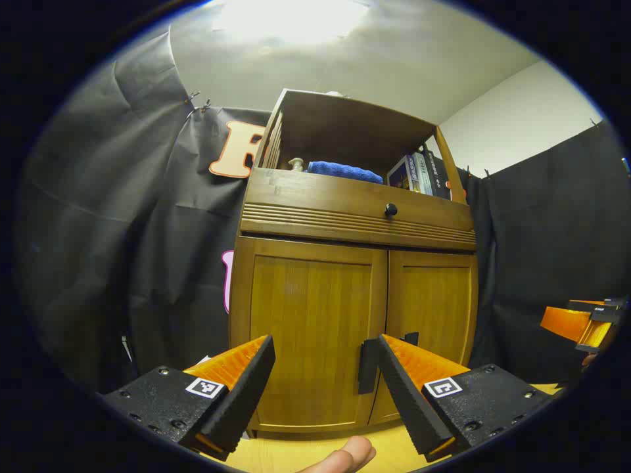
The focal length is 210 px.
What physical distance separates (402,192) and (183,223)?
2.132ft

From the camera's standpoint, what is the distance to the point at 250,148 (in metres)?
0.74

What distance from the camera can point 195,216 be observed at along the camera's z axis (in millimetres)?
618

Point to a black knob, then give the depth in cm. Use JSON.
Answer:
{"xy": [390, 209], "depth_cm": 37.2}

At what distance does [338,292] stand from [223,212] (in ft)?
1.72

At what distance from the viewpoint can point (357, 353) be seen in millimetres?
308

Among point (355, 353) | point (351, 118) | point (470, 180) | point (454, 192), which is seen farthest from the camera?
point (470, 180)

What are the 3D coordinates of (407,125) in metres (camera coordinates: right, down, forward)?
(0.318, -0.448, 0.596)

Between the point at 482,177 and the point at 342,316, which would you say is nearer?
the point at 342,316

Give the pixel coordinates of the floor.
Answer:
[313, 456]

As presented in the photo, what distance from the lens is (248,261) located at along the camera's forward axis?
318mm

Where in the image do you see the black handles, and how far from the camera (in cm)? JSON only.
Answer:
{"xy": [368, 368], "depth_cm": 27.4}

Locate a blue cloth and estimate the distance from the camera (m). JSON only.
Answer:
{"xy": [343, 171], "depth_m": 0.428}

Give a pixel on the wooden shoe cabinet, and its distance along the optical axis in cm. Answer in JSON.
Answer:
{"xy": [353, 315], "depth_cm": 32.6}

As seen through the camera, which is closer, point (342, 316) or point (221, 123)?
point (342, 316)

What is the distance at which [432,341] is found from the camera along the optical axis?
13.10 inches

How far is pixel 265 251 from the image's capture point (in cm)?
32.8

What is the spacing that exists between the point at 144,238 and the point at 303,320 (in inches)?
20.62

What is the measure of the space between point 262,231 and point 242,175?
48.4cm

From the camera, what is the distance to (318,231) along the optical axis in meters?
0.35

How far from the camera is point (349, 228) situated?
0.36 meters

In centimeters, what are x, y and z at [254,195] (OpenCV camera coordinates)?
(-10.9, -8.2, 35.5)
